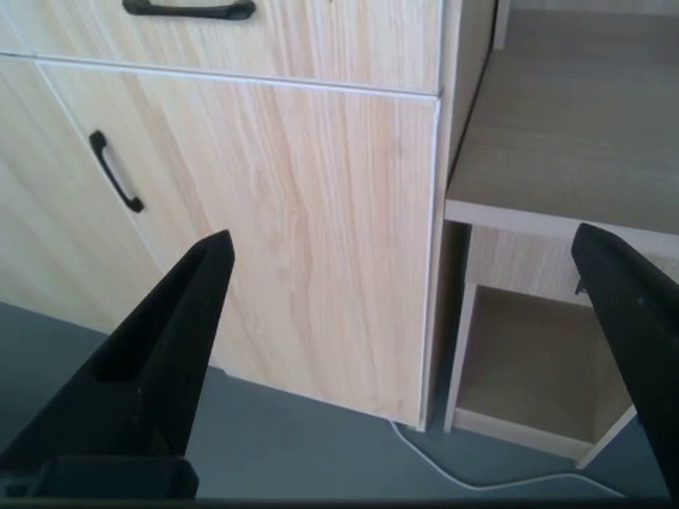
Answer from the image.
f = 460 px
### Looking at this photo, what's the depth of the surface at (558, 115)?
0.518 metres.

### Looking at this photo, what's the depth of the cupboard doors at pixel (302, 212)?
0.530 metres.

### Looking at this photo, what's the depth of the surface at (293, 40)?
0.381 metres.

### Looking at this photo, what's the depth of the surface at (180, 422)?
0.097 metres.

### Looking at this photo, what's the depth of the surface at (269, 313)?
0.722 metres.

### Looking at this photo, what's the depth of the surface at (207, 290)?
0.115 metres.

